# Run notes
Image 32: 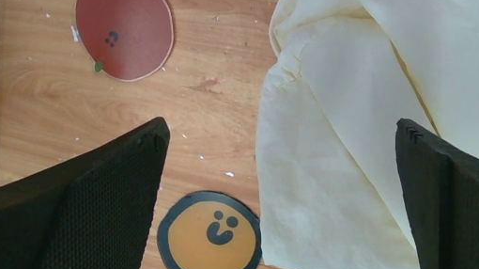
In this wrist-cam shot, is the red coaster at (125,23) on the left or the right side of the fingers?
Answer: left
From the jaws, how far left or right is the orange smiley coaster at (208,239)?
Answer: 6.7 cm left
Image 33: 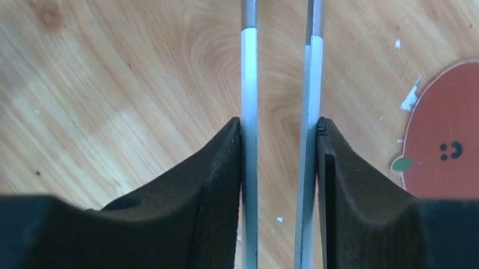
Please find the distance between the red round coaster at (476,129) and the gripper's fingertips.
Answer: ~11.0 cm
